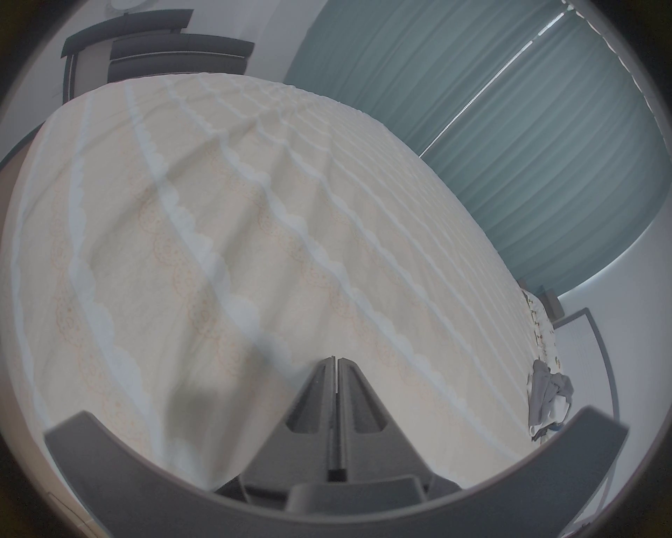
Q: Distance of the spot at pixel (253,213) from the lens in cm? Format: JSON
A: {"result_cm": 13.2}
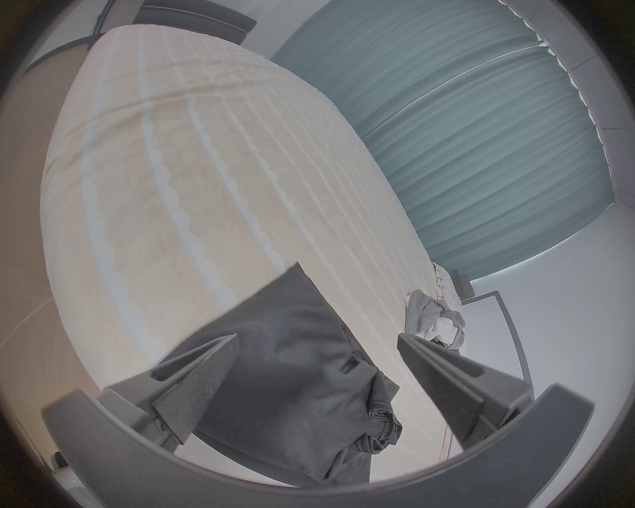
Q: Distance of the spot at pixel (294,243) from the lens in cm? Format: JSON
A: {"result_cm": 23.7}
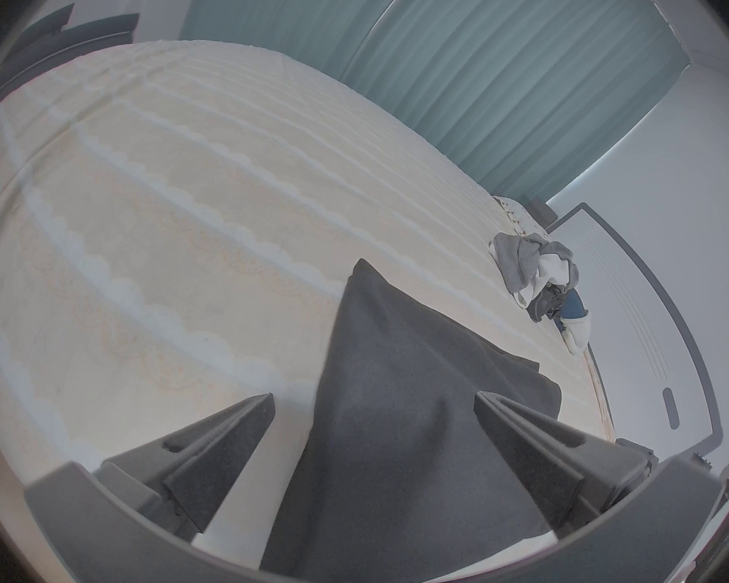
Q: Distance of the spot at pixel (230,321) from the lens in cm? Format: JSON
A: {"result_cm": 10.7}
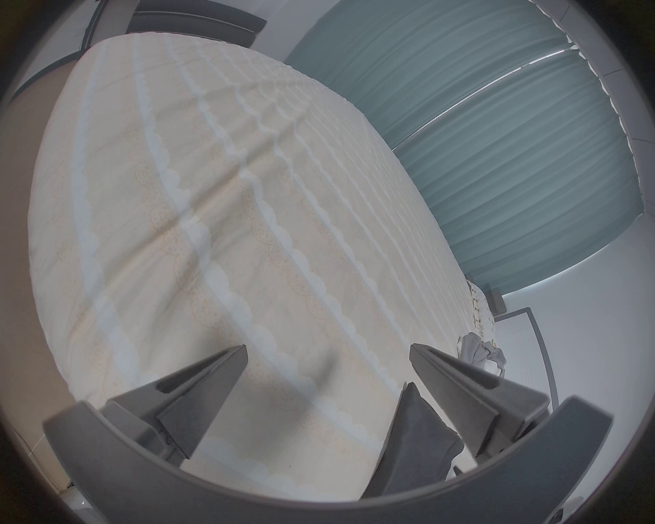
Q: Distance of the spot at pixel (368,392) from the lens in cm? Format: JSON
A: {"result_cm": 16.7}
